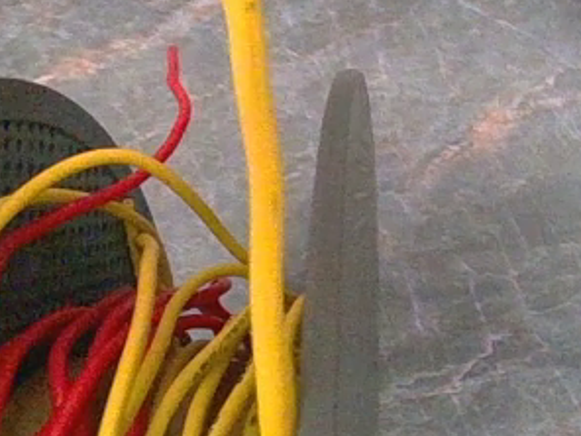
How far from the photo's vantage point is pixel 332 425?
0.225 feet

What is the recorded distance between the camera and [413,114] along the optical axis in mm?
269

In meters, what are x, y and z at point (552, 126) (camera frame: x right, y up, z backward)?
(0.087, 0.030, -0.254)

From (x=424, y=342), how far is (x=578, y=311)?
0.05 meters

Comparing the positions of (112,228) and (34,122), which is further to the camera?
(112,228)

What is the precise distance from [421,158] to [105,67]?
0.13m

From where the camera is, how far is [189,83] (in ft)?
0.97

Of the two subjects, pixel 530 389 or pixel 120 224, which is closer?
pixel 120 224

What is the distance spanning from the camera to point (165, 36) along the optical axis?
0.30 metres

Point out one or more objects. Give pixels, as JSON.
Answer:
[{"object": "thin grey disc", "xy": [344, 266]}]

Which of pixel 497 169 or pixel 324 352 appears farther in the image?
pixel 497 169

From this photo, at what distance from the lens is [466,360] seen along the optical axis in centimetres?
26.4

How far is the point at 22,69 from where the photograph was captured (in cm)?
31.9

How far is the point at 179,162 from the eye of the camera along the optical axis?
298 millimetres

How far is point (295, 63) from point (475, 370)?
12.7 cm

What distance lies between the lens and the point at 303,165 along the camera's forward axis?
28.2 cm

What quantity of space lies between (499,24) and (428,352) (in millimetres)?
115

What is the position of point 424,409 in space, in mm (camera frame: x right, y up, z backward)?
(48, -68, -269)
